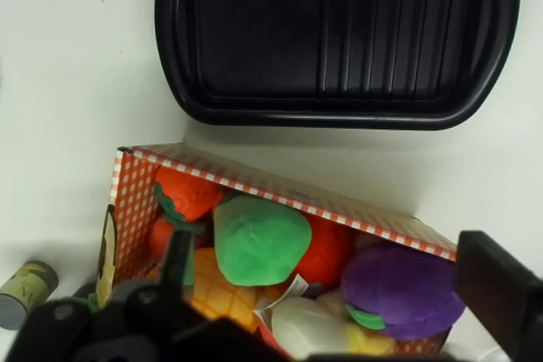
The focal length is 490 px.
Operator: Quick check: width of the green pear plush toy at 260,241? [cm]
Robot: About 6.6 centimetres
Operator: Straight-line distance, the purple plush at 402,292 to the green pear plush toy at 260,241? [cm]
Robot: About 10.2 centimetres
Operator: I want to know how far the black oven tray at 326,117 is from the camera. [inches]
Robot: About 15.1 inches
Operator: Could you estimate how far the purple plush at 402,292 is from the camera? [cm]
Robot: About 32.8 centimetres
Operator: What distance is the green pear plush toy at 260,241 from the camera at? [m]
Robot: About 0.320 metres
